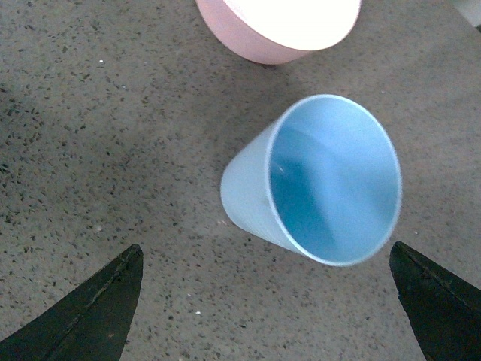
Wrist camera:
* **fingertip plane to the cup near column 244, row 24:** 11.4 cm
* **gripper aim correction toward the cup near column 244, row 24:** 0.6 cm to the left / 6.4 cm up
